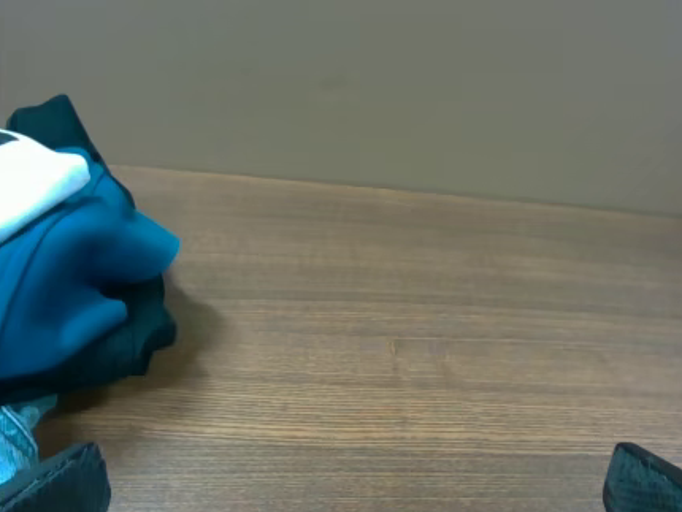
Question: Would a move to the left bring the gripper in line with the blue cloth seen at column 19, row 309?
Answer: yes

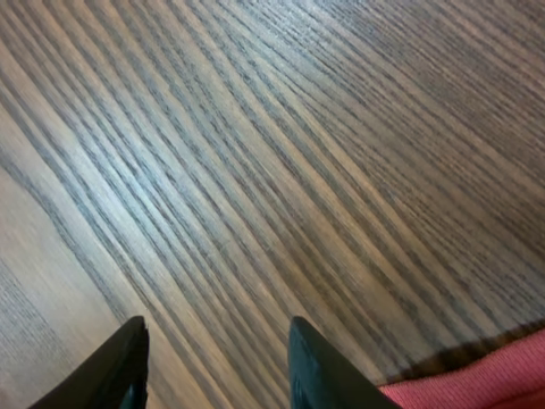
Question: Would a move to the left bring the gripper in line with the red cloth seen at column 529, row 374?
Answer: no

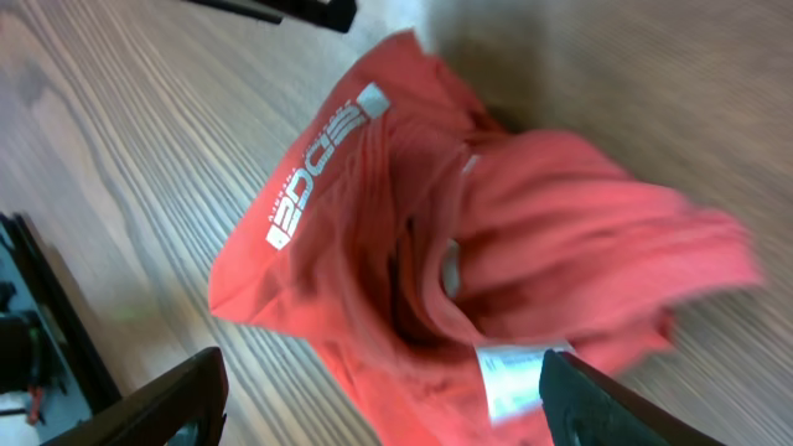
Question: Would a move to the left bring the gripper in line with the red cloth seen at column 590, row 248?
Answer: no

